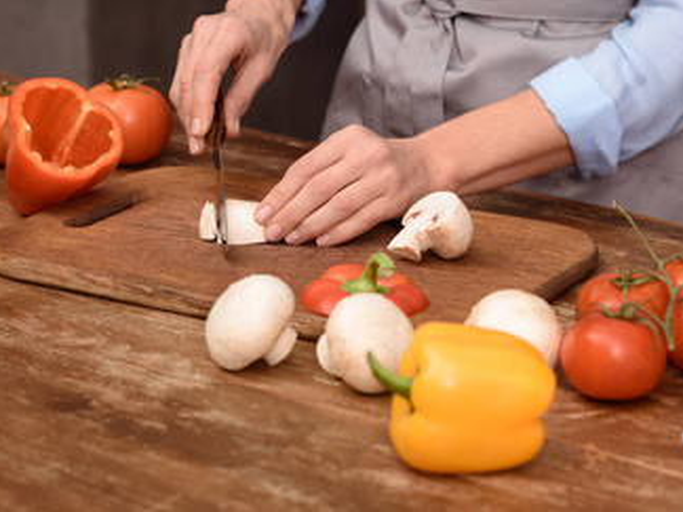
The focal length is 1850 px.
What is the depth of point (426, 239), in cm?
132.7
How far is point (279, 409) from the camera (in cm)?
112.8
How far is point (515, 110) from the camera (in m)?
1.47
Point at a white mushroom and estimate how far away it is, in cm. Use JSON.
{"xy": [363, 338], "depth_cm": 111.9}
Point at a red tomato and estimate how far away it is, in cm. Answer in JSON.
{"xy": [612, 357], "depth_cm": 111.8}
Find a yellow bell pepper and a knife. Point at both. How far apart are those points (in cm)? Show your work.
Yellow bell pepper: at (466, 399), depth ≈ 104.2 cm
Knife: at (220, 165), depth ≈ 139.7 cm
Gap across the image ≈ 21.1 cm
Depth gap = 139.7 − 104.2 = 35.5 cm
Total distance = √(gap across the image² + depth gap²) = √(21.1² + 35.5²) = 41.3 cm
